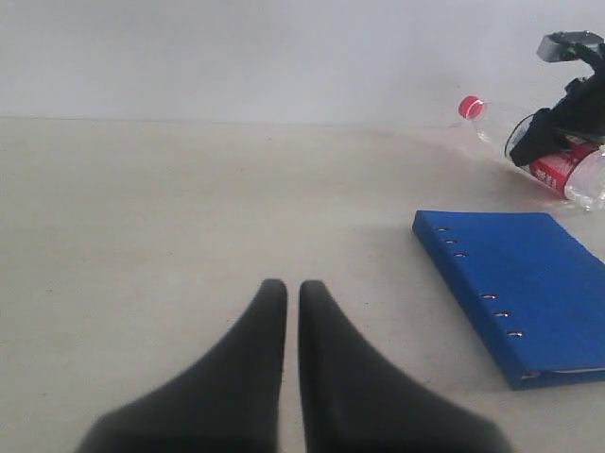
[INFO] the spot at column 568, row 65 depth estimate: 74.9 cm
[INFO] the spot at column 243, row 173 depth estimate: 59.9 cm
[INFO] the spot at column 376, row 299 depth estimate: 41.0 cm
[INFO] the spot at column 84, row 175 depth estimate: 56.6 cm
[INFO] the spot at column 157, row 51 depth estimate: 66.7 cm
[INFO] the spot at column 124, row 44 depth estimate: 65.8 cm
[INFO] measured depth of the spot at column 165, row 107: 71.5 cm
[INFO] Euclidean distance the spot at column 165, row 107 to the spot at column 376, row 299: 47.2 cm
